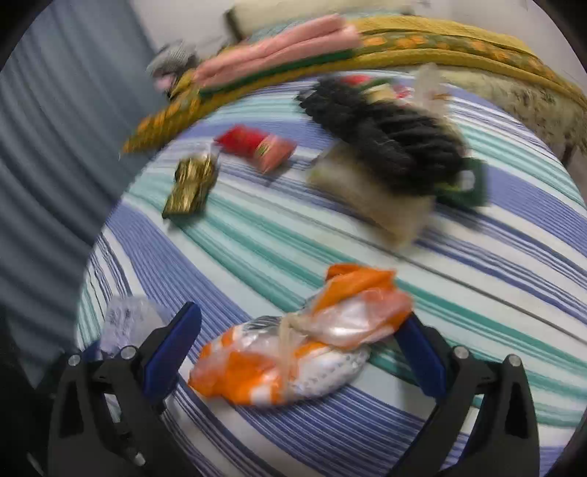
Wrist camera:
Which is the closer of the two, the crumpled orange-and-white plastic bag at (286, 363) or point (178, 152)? the crumpled orange-and-white plastic bag at (286, 363)
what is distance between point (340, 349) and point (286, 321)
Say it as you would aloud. three centimetres
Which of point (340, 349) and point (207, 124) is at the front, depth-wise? point (340, 349)
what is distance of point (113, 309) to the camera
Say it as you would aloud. fourteen centimetres
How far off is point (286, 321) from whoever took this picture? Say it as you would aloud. ten centimetres
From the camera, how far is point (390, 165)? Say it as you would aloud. ten centimetres
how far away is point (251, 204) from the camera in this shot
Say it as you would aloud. nineteen centimetres
